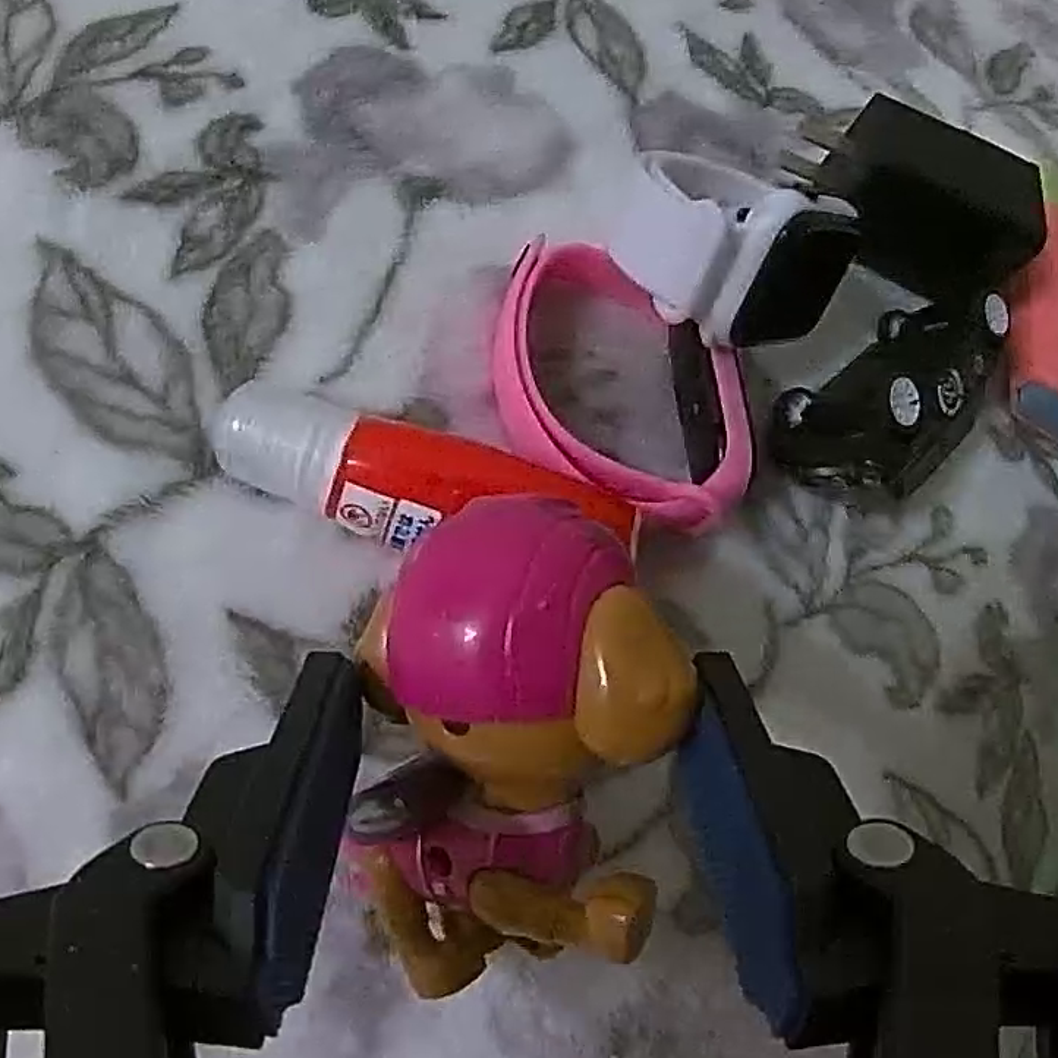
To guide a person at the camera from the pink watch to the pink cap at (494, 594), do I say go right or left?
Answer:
left
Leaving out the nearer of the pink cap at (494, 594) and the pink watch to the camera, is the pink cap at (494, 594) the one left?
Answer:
no
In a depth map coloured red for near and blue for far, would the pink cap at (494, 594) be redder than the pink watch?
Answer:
yes
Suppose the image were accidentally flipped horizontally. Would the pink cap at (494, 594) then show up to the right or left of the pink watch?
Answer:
right
